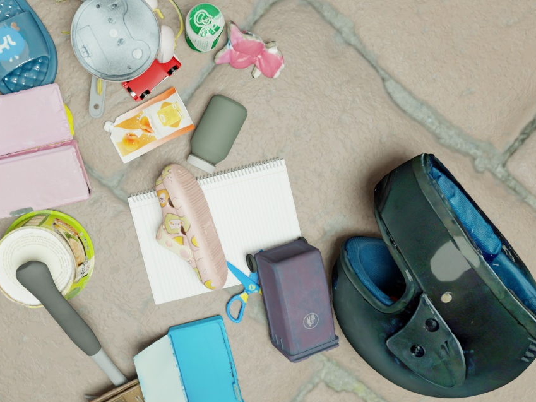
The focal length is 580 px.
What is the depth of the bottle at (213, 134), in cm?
85.3
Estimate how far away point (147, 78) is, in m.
0.846
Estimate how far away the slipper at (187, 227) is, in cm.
85.1
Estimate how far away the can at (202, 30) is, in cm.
81.4
